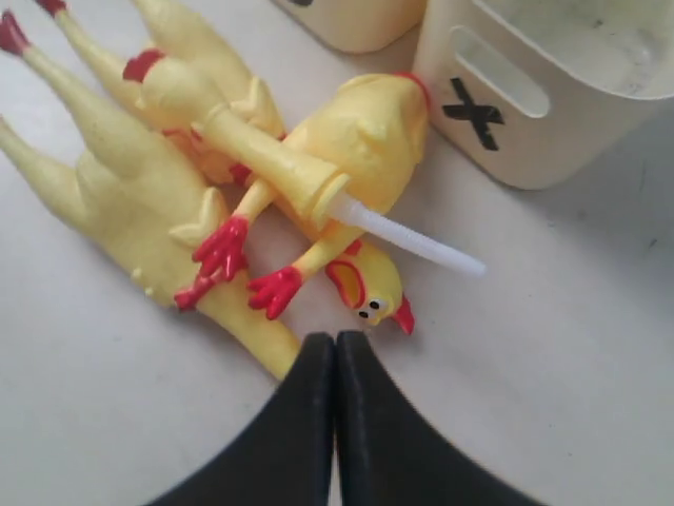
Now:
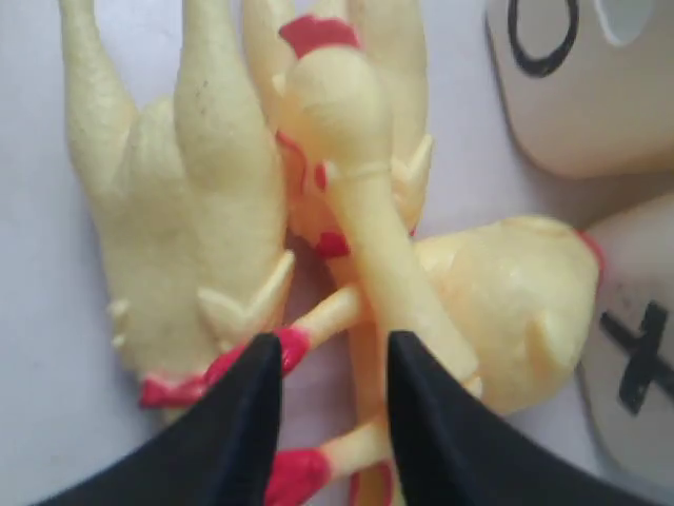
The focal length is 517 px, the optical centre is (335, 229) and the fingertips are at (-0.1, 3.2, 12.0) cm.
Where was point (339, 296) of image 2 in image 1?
[251, 189]
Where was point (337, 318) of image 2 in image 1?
[256, 200]
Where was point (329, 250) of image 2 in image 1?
[240, 176]
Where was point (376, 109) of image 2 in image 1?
[196, 80]
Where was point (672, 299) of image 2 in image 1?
[457, 67]
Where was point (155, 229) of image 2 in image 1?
[123, 218]
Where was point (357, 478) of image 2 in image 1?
[336, 279]
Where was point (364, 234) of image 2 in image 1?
[236, 145]
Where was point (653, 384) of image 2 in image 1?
[489, 124]
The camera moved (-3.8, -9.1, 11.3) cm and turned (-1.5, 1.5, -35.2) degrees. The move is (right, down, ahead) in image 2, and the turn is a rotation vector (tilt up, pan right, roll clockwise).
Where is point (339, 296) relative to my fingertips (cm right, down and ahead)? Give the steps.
Match in image 1: (251, 189)
Lens distortion: small
Without the rotation = (251, 189) rotated by (1.5, -1.5, 35.2) degrees = (280, 131)
Parallax in y = 131 - 296 = -165 px
Pixels from centre = 131 - 229 = -98 px
Depth = (focal length · move down - pixels from centre · move ahead) / parallax = (517 · (-9.1) - (-98) · 11.3) / (-165) = (-4704.7 - (-1107.4)) / (-165) = -3597.3 / (-165) = 21.8 cm
Right of the camera = (x - centre x) · depth / focal length = (339 - 335) · 21.8 / 517 = 0.2 cm
Down from the camera = (y - centre y) · depth / focal length = (296 - 229) · 21.8 / 517 = 2.8 cm
From the fingertips = (right, down, depth) - fingertips = (0.2, 2.8, 21.8) - (-0.1, 3.2, 12.0) = (0.3, -0.4, 9.8) cm
Between the fingers? no
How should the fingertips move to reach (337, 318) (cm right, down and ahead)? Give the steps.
Match in image 1: (256, 200)
Lens distortion: small
Without the rotation = (256, 200) rotated by (1.5, -1.5, 35.2) degrees = (278, 143)
Parallax in y = 143 - 318 = -175 px
Pixels from centre = 143 - 229 = -86 px
Depth = (focal length · move down - pixels from centre · move ahead) / parallax = (517 · (-9.1) - (-86) · 11.3) / (-175) = (-4704.7 - (-971.8)) / (-175) = -3732.9 / (-175) = 21.3 cm
Right of the camera = (x - centre x) · depth / focal length = (337 - 335) · 21.3 / 517 = 0.1 cm
Down from the camera = (y - centre y) · depth / focal length = (318 - 229) · 21.3 / 517 = 3.7 cm
From the fingertips = (right, down, depth) - fingertips = (0.1, 3.7, 21.3) - (-0.1, 3.2, 12.0) = (0.2, 0.5, 9.3) cm
Between the fingers? no
